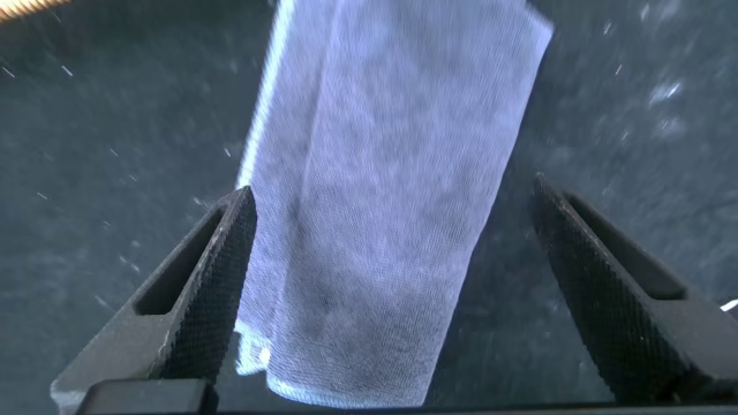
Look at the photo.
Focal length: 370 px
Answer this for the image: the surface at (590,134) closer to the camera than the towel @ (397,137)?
Nope.
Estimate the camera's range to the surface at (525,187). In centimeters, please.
16.9 cm.
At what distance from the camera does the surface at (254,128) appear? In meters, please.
0.153 m.
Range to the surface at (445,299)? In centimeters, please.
16.0 cm.
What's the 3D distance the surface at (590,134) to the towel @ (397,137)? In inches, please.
3.6 in.
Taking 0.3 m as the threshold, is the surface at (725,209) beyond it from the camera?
Nope.
